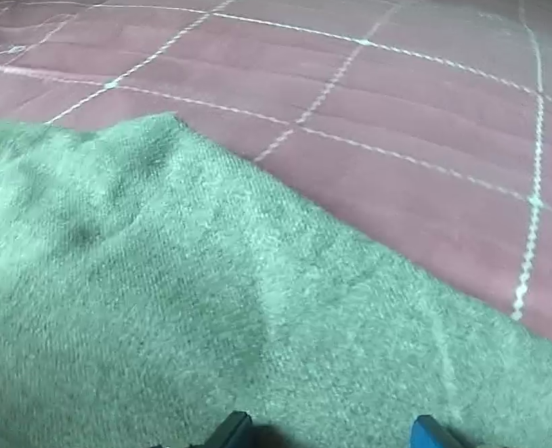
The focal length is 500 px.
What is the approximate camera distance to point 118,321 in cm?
17.3

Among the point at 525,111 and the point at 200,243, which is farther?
the point at 525,111

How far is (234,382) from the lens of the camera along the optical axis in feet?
0.517

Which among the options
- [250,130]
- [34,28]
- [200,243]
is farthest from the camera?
[34,28]

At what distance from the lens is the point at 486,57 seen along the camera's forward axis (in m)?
0.422

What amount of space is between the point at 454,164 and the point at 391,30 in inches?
8.91

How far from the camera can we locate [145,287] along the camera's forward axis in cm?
18.5

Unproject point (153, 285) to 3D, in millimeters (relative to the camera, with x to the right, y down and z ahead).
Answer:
(-47, 22, 186)

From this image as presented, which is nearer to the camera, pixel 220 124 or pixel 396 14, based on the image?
pixel 220 124

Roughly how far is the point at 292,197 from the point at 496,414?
0.124 meters

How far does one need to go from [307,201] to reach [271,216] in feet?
0.064

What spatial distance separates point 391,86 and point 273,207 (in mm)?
182

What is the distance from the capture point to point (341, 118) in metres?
0.308

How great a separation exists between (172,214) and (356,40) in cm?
27.7

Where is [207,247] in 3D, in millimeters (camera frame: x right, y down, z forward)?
(-28, 9, 201)

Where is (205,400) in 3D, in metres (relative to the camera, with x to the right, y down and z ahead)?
(-0.023, 0.055, 0.152)

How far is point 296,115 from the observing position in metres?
0.309

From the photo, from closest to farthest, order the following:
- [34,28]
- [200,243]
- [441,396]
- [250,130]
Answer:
[441,396], [200,243], [250,130], [34,28]

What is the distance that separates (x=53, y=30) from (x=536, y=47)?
504mm

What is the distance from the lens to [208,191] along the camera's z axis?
22.5cm

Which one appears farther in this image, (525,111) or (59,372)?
(525,111)

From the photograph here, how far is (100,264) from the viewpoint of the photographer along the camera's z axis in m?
0.192

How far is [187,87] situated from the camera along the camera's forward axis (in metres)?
0.340
